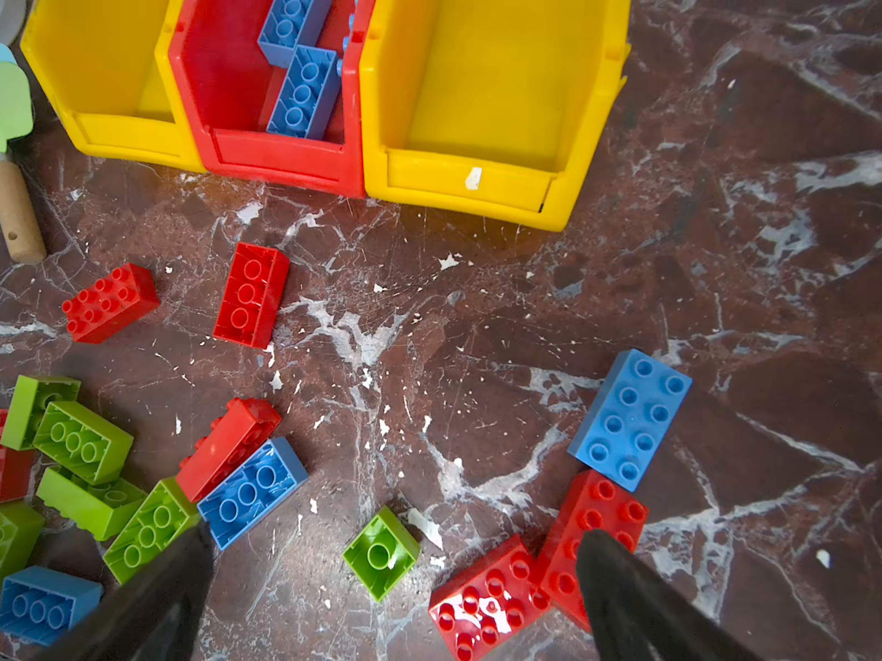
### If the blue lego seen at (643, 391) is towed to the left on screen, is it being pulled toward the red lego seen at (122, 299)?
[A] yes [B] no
A

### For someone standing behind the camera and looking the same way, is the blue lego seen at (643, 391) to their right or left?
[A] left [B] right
B

